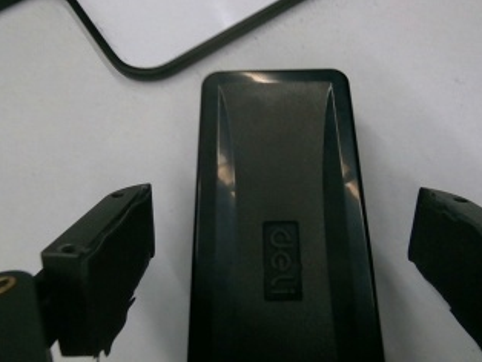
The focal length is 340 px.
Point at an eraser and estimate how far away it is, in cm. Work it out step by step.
Pixel: (280, 224)
Opposite edges: (197, 216), (364, 216)
Size in pixels = 364 - 197 = 167 px
Physical size ≈ 4.6 cm
Depth = focal length * physical size / size in pixels = 340 * 4.6 / 167 = 9.4 cm
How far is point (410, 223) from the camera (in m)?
0.12
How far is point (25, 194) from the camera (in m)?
0.13
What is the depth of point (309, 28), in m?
0.15
